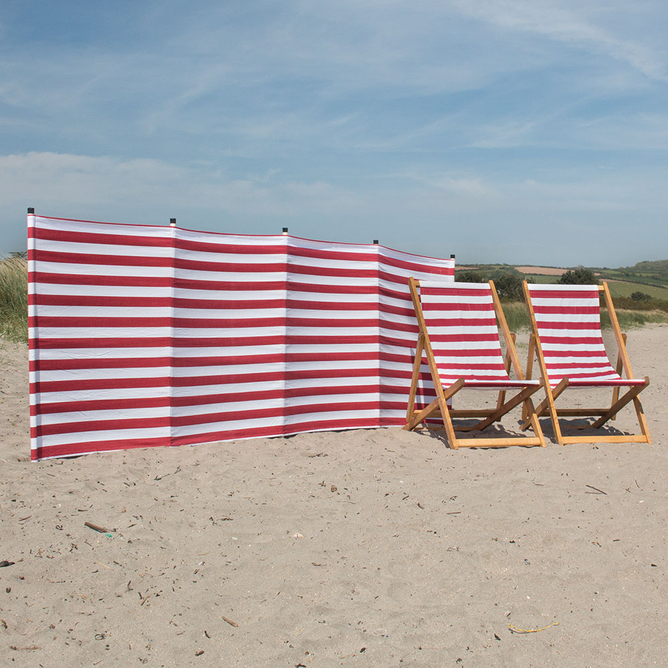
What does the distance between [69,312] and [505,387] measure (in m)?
3.62

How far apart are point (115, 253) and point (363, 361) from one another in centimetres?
243

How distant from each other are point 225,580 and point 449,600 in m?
1.09

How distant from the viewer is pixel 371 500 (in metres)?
4.07

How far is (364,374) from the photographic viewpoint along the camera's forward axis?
5.88m

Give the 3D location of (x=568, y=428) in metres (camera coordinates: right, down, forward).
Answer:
(2.44, 0.99, 6.45)

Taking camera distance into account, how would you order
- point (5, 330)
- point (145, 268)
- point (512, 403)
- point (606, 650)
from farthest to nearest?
point (5, 330)
point (512, 403)
point (145, 268)
point (606, 650)

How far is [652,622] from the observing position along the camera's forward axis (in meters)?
2.73

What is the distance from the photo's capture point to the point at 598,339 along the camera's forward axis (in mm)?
6285

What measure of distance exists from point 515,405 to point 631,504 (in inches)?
71.7

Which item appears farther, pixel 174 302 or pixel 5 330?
pixel 5 330

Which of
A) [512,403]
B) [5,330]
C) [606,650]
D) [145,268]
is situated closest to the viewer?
[606,650]

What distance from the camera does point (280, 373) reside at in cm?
547

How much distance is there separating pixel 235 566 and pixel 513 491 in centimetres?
204

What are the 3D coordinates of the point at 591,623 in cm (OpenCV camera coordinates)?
(113, 127, 272)

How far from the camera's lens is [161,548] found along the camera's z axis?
3355 mm

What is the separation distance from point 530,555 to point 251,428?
8.93 feet

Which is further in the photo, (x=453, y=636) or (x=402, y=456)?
(x=402, y=456)

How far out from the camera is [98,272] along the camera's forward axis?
4.78 meters

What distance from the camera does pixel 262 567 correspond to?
3.18 metres

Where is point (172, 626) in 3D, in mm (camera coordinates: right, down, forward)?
(-697, 1263, 2672)

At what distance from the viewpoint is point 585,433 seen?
6.30 metres

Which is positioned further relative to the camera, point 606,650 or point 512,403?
point 512,403
